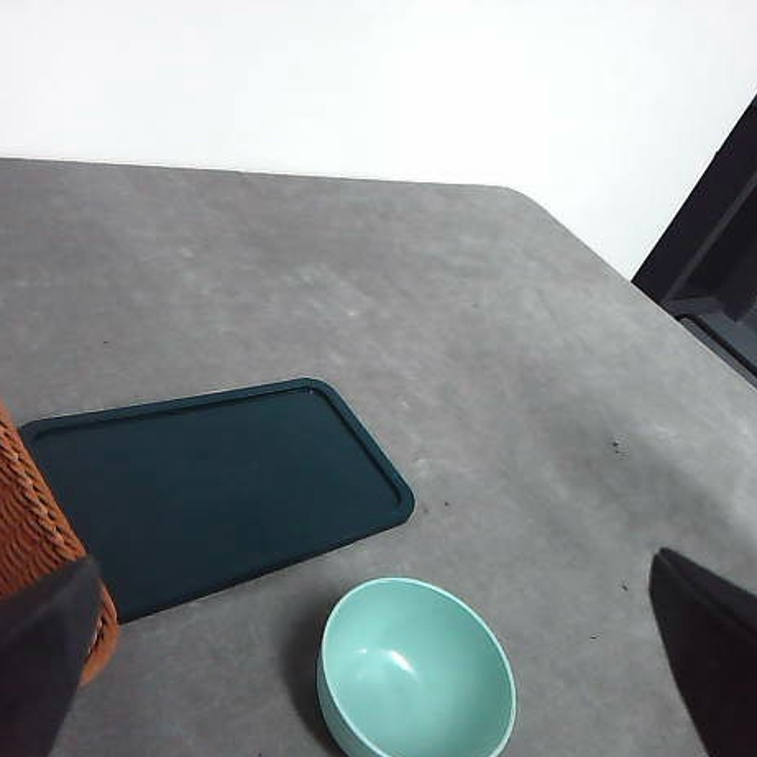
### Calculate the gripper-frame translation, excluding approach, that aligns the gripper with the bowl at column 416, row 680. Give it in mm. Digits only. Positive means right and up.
(23, -264)

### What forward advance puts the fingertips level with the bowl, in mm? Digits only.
274

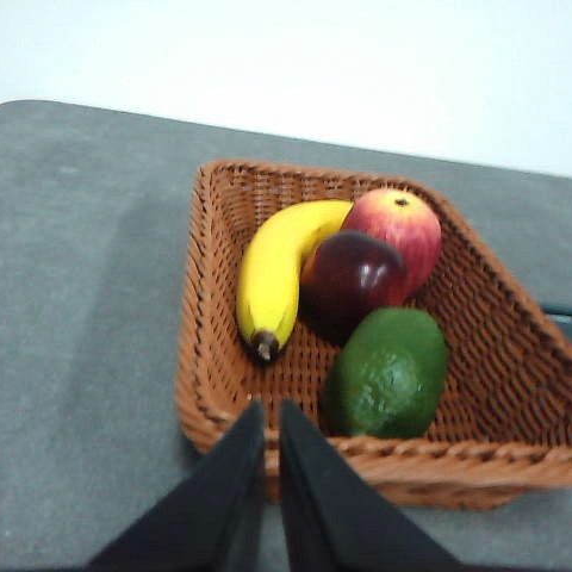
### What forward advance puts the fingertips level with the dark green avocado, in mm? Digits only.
107

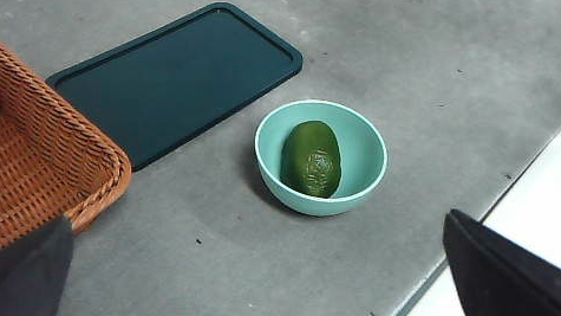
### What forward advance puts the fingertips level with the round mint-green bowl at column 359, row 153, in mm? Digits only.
360

